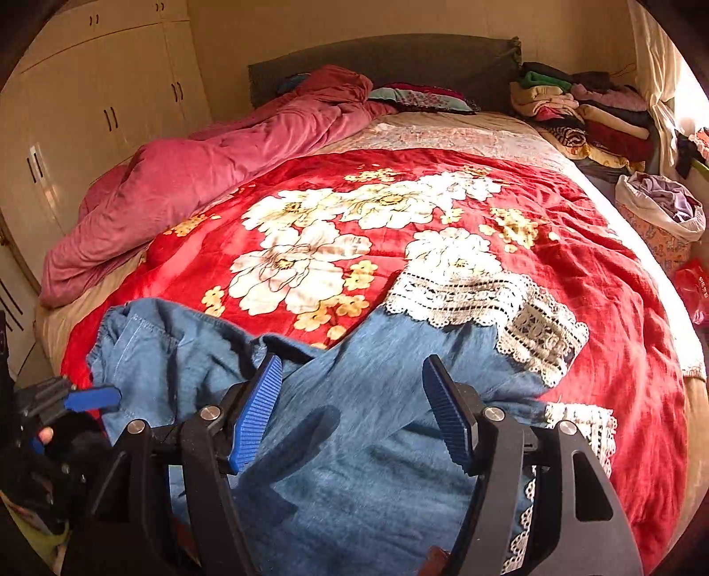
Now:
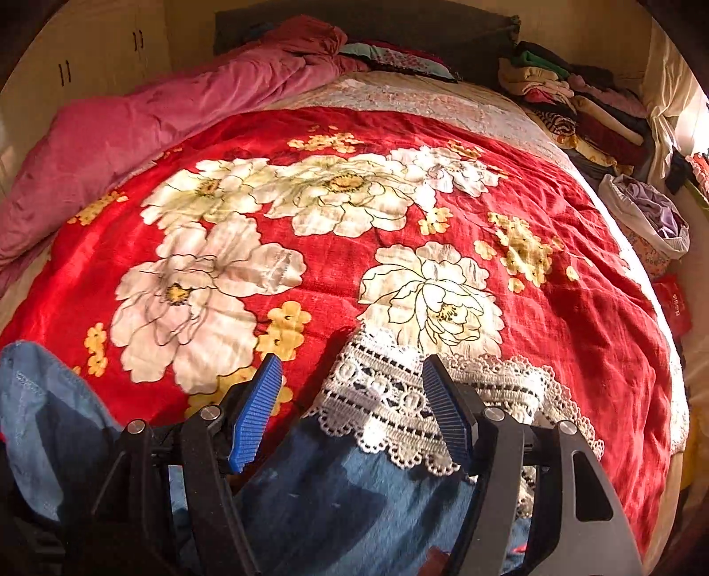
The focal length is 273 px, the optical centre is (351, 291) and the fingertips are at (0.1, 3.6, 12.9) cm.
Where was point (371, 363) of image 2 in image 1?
[415, 281]
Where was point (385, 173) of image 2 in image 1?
[416, 191]
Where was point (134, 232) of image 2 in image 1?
[237, 234]
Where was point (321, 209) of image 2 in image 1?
[376, 214]
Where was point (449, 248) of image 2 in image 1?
[462, 230]
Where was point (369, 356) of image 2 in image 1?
[414, 277]
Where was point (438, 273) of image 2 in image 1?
[455, 243]
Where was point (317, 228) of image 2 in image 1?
[375, 225]
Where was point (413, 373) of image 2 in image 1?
[440, 285]
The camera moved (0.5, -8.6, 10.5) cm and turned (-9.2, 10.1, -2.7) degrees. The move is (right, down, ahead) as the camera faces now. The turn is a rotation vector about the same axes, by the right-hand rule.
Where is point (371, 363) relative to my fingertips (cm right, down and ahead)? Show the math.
Match in image 1: (415, 281)
Lens distortion: small
Corrected for the turn = (415, 281) rotated by (9.2, -10.1, 2.7) degrees = (368, 239)
Disparity in y = 239 − 363 = -124 px
Pixels from centre = 239 − 291 = -52 px
Depth = (focal length × move down − pixels from centre × move ahead) ÷ disparity = (273 × (-8.6) − (-52) × 10.5) ÷ (-124) = (-2347.8 − (-546)) ÷ (-124) = -1801.8 ÷ (-124) = 14.5 cm
Right of the camera = (x − centre x) × depth ÷ focal length = (371 − 351) × 14.5 ÷ 273 = 1.1 cm
Down from the camera = (y − centre y) × depth ÷ focal length = (363 − 291) × 14.5 ÷ 273 = 3.8 cm
From the fingertips = (right, down, depth) − fingertips = (1.1, 3.8, 14.5) − (0.1, 3.6, 12.9) = (1.0, 0.2, 1.6) cm
Between the fingers? maybe
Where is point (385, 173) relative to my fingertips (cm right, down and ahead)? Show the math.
Match in image 1: (416, 191)
Lens distortion: small
Corrected for the turn = (416, 191) rotated by (9.2, -10.1, 2.7) degrees = (375, 144)
Disparity in y = 144 − 173 = -29 px
Pixels from centre = 144 − 291 = -147 px
Depth = (focal length × move down − pixels from centre × move ahead) ÷ disparity = (273 × (-8.6) − (-147) × 10.5) ÷ (-29) = (-2347.8 − (-1543.5)) ÷ (-29) = -804.3 ÷ (-29) = 27.7 cm
Right of the camera ≈ 3.7 cm
Down from the camera ≈ -13.0 cm
From the fingertips = (right, down, depth) − fingertips = (3.7, -13.0, 27.7) − (0.1, 3.6, 12.9) = (3.6, -16.6, 14.8) cm
Between the fingers? no
